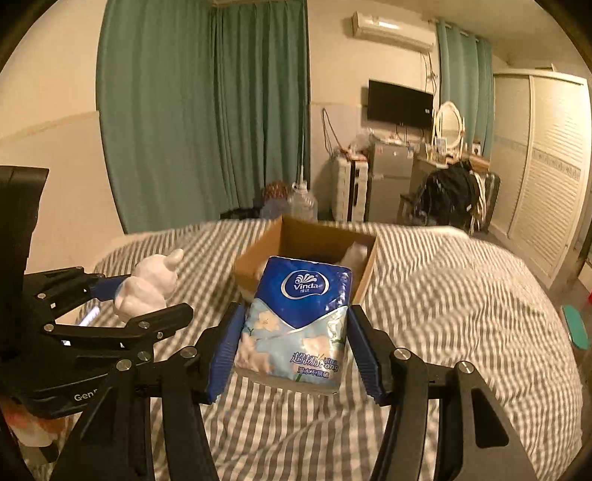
Looking at this photo, what's the depth of the point at 294,180 (feet)? Roughly is fine. Roughly 8 ft.
Which lies at a shorter distance from the camera: the point at 199,192 or the point at 254,166? The point at 199,192.
Estimate how far from the lens the point at 452,202 is. Report lengths in feet. Roughly is fine. Roughly 4 ft.
Let me know the depth of the point at 316,147. Report lengths in feet. Roughly is fine. Roughly 7 ft.
From the camera, how far is the point at 321,193 (feet)? Roughly is fine. Roughly 8 ft.
What's the length of the vector from the point at 316,147 to the point at 452,202 (feet)? Roughly is fine. Roughly 5 ft.
Determine the distance from the point at 199,192 to the point at 321,193. Report lengths in feet. Roughly is fine. Roughly 4 ft.
